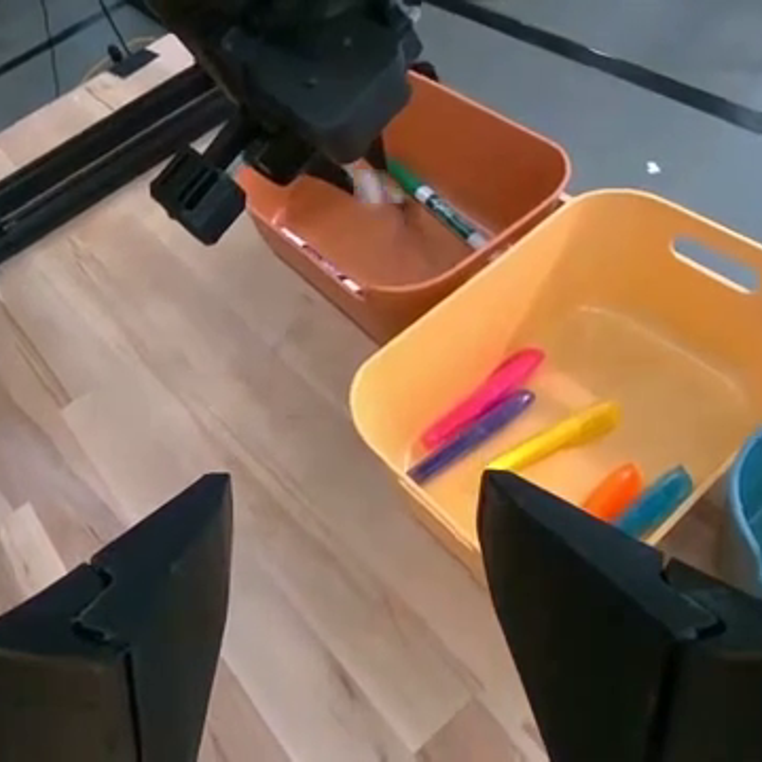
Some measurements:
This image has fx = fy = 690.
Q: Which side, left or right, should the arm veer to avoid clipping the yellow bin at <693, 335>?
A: left
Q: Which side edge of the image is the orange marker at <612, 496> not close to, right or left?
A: left
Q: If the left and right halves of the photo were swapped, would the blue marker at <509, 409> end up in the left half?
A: yes
